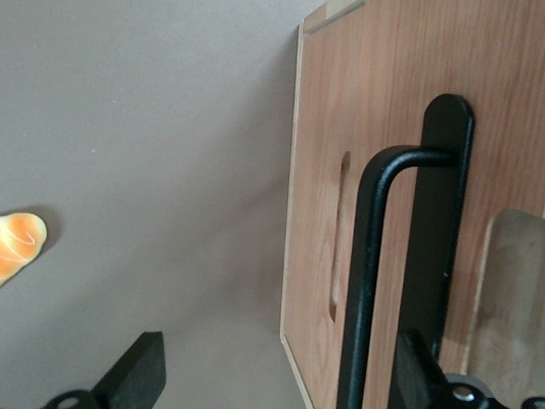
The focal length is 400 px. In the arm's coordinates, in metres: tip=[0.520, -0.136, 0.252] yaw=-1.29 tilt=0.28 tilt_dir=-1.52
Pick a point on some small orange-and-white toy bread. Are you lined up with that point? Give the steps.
Small orange-and-white toy bread: pixel (10, 240)
Going straight down, the gripper lands at: (227, 191)
Offset right in the image ~ -0.177 m
Offset up in the image ~ -0.022 m
Image right, in the arm's axes = (cos(yaw), sin(yaw)) = (cos(-1.29), sin(-1.29)) = (0.277, -0.961)
Image up, in the arm's axes = (-sin(yaw), cos(yaw)) = (0.961, 0.277)
Move = offset right * image right + offset up * image up = -0.177 * (0.277, -0.961) + (-0.022) * (0.961, 0.277) = (-0.070, 0.164) m
Goal = tip + move = (0.520, -0.136) + (-0.070, 0.164) = (0.450, 0.028) m
Length of the move = sqrt((-0.070)**2 + 0.164**2) = 0.178 m
Lined up (within 0.02 m)? 0.178 >= 0.02, so no
